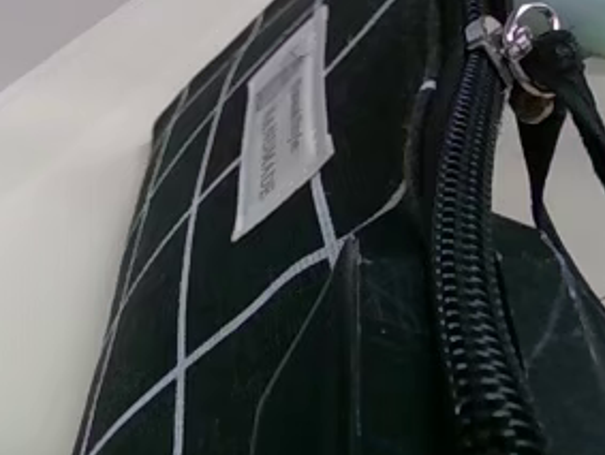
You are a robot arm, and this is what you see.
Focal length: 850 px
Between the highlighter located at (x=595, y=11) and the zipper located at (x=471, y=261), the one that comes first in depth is the zipper.
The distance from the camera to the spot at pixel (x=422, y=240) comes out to 77 mm.
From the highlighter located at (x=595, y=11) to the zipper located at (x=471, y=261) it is 219 mm.
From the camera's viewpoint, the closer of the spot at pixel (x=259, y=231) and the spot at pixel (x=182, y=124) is the spot at pixel (x=259, y=231).
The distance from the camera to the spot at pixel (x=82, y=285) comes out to 230 mm.
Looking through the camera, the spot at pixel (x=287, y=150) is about 159 mm away.
